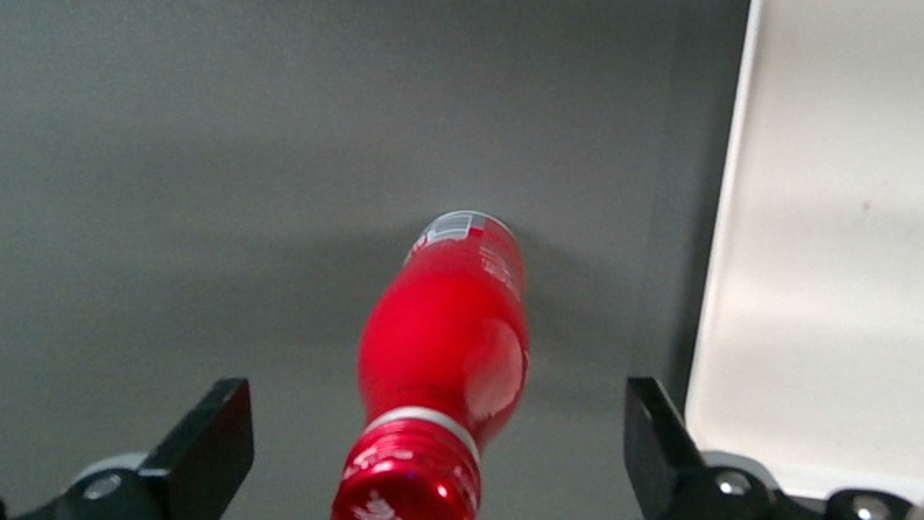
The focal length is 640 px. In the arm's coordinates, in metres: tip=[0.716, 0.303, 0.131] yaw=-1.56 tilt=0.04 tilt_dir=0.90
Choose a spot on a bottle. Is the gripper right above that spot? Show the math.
Bottle: pixel (443, 361)
Where the gripper would land: (431, 389)
Gap right in the image: about 0.003 m
Gap up in the image: about 0.008 m
Image right, in the arm's axes = (cos(yaw), sin(yaw)) = (cos(-1.56), sin(-1.56)) = (0.011, -1.000)
Image up, in the arm's axes = (-sin(yaw), cos(yaw)) = (1.000, 0.011)
Move = gap right * image right + gap up * image up = 0.003 * (0.011, -1.000) + 0.008 * (1.000, 0.011) = (0.008, -0.003) m
New position = tip + move = (0.716, 0.303) + (0.008, -0.003) = (0.724, 0.300) m
Distance to move = sqrt(0.008^2 + (-0.003)^2) = 0.009 m
Lined up (within 0.02 m)? 0.009 < 0.02, so yes
